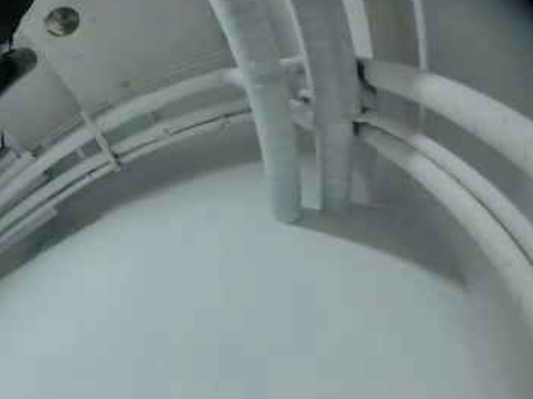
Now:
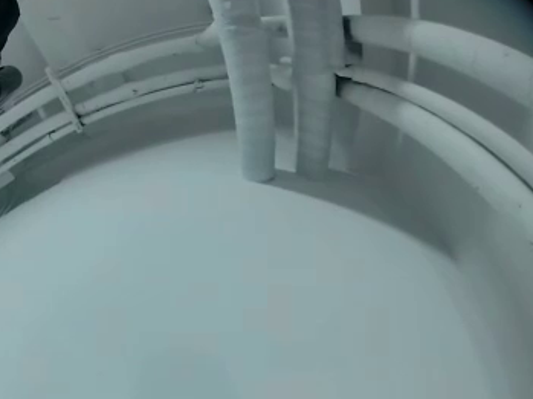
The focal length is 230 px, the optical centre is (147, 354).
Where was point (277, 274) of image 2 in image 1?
[303, 318]
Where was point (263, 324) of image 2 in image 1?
[291, 363]
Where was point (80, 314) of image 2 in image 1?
[139, 351]
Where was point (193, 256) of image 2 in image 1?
[232, 301]
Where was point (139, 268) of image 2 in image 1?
[187, 311]
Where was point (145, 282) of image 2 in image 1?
[193, 324]
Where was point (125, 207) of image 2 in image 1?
[169, 249]
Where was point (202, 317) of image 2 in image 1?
[242, 357]
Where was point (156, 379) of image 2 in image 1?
out of view
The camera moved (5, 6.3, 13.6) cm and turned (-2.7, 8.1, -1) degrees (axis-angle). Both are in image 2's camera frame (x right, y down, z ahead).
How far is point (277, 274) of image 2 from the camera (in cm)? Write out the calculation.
Same point in image 1: (303, 318)
Lens distortion: too large to triangulate
Depth ~ 47.3 cm
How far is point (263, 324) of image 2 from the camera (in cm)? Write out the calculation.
Same point in image 1: (291, 363)
Lens distortion: too large to triangulate
Depth ~ 43.6 cm
